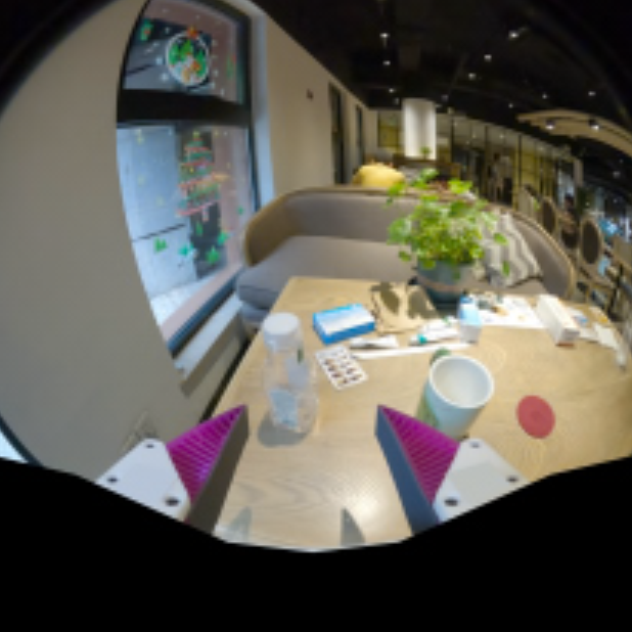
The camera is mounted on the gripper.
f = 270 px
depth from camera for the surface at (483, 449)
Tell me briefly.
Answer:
The distance between the lens and the surface at (483, 449) is 8.8cm.
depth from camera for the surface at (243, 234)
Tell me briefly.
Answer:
The distance between the lens and the surface at (243, 234) is 119.9cm.
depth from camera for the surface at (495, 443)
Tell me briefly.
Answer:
The distance between the lens and the surface at (495, 443) is 27.8cm.
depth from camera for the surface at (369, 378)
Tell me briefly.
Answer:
The distance between the lens and the surface at (369, 378) is 41.1cm.
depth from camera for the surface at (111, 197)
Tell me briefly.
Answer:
The distance between the lens and the surface at (111, 197) is 50.0cm.
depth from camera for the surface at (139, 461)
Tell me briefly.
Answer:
The distance between the lens and the surface at (139, 461) is 7.8cm.
